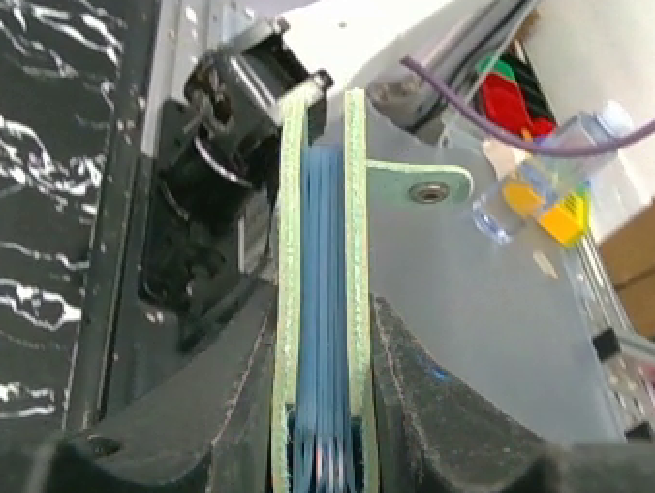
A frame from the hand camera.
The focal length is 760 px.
1. How far away from the viewer does the surface at 159,262 sit? Roughly is fine.
Roughly 51 centimetres.
2. How far away does the surface at 632,41 sit from the point where this was shot? Roughly is fine.
Roughly 296 centimetres.
3. How far away does the surface at 454,317 sit from the point where this was shot? Roughly is fine.
Roughly 67 centimetres.
